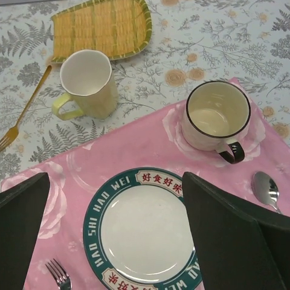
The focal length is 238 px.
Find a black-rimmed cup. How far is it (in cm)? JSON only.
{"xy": [217, 115], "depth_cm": 40.6}
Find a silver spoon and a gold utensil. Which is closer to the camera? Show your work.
Silver spoon: pixel (266, 190), depth ~ 36.5 cm
Gold utensil: pixel (22, 111), depth ~ 48.2 cm
Depths: 36.5 < 48.2
Closer to the camera: silver spoon
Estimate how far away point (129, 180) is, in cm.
39.7
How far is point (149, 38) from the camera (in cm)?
45.7
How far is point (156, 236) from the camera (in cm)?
37.2
